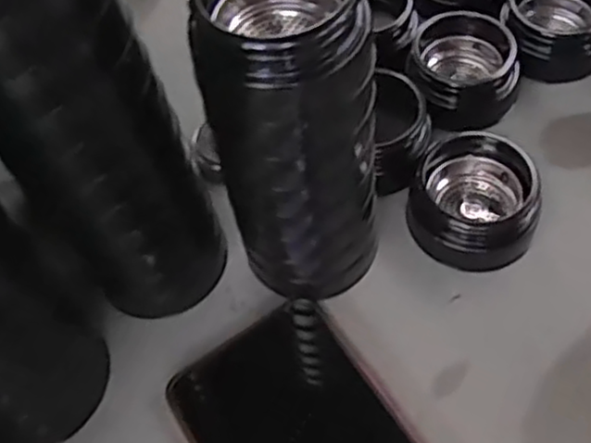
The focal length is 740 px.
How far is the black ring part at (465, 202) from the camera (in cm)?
36.2
